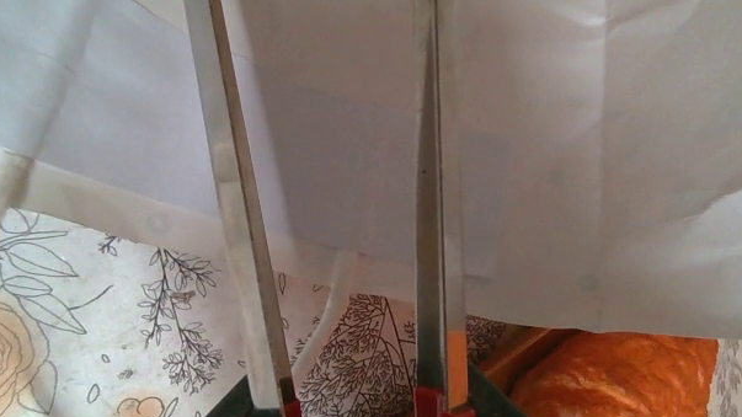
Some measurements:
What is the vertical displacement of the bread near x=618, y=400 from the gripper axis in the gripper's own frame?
A correction of 9.1 cm down.
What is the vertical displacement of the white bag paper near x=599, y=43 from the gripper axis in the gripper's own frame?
A correction of 4.7 cm up.
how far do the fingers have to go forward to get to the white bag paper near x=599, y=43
About 15.5 cm, forward only.
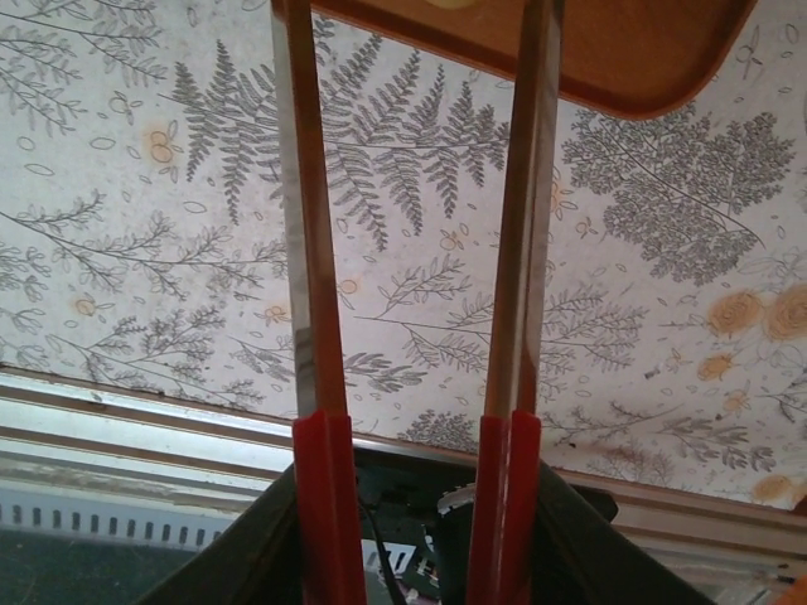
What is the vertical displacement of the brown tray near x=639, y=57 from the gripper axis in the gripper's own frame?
A correction of 7.3 cm up.
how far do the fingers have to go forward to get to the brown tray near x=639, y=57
About 16.6 cm, forward only.
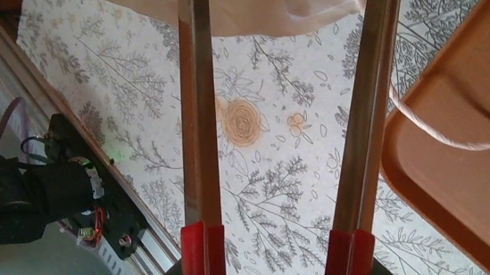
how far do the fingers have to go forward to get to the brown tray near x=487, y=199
About 9.0 cm, forward only.
